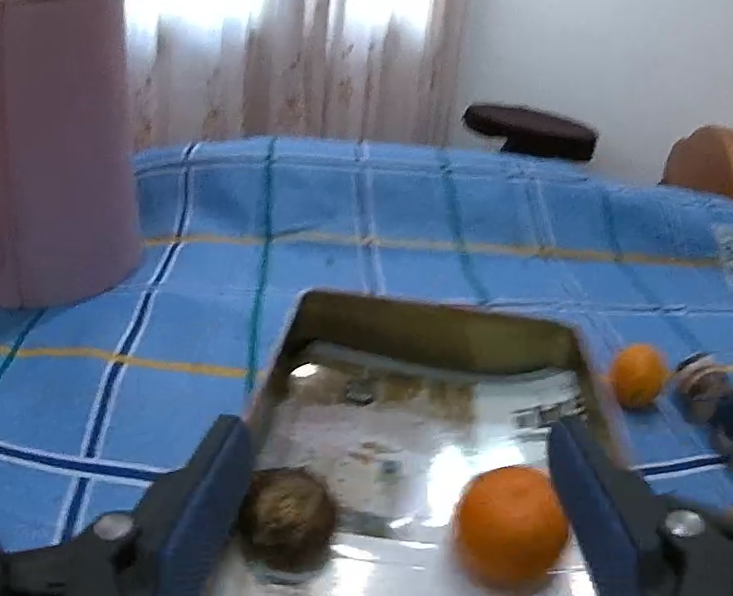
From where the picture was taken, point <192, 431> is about 8.8 inches away.
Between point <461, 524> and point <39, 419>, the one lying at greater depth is point <39, 419>.
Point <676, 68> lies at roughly 76.9 inches from the camera.
